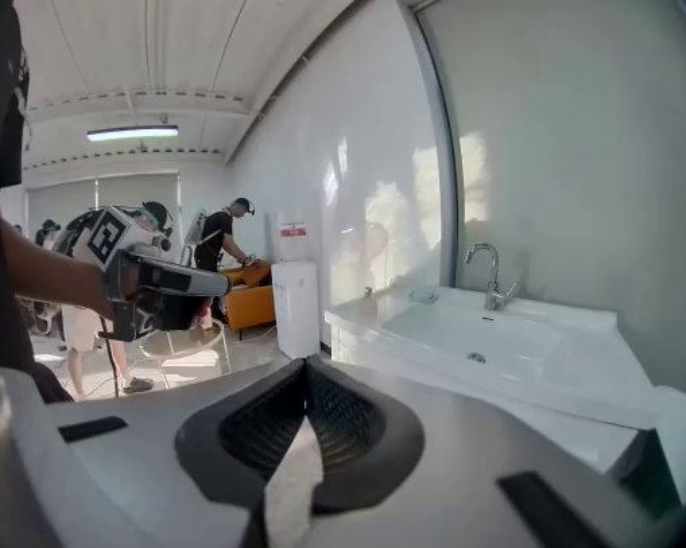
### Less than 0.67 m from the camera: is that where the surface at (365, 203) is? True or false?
false

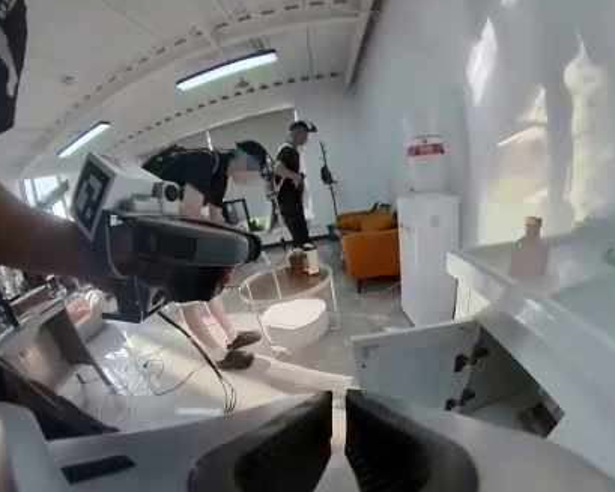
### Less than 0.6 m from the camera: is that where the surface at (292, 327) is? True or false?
false

